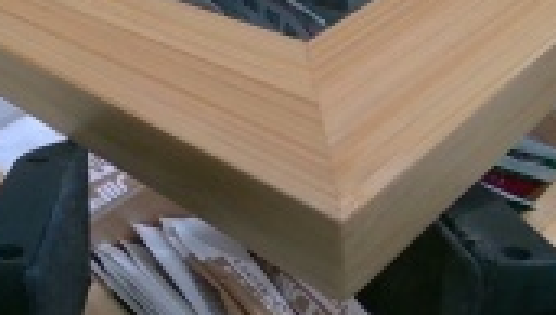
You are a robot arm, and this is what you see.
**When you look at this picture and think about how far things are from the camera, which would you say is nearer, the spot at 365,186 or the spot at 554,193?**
The spot at 365,186

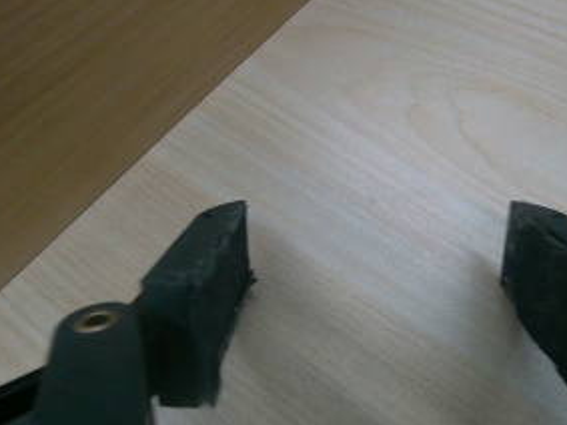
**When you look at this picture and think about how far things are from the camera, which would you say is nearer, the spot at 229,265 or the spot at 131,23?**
The spot at 229,265

